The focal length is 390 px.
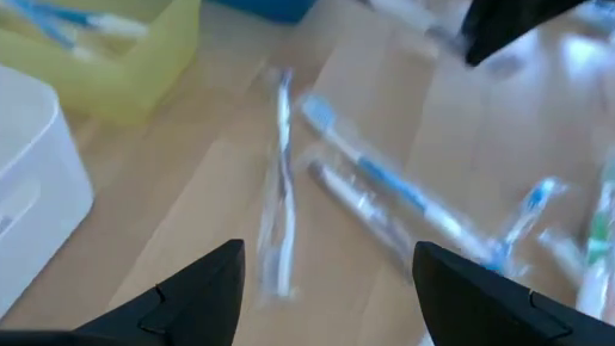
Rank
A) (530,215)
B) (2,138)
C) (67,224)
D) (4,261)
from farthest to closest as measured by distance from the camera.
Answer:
1. (530,215)
2. (2,138)
3. (67,224)
4. (4,261)

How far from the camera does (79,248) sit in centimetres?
22.7

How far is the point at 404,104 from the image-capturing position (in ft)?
1.091

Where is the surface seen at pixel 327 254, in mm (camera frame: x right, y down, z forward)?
(13, 52, 246)

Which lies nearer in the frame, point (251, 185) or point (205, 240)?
point (205, 240)

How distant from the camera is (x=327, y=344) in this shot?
215mm

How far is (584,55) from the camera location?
0.406 metres

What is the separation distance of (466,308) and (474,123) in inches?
11.10

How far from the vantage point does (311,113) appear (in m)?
0.310

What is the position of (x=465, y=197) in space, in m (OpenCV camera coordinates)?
(0.115, 0.018, 0.285)

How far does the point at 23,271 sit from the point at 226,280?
18.1 cm

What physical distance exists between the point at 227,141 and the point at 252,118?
1.16 inches

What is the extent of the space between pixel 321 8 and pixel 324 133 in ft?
0.539

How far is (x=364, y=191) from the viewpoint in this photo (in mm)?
278

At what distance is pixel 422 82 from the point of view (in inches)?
13.83

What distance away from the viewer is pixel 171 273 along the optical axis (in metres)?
0.226

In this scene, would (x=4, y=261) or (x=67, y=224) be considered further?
(x=67, y=224)
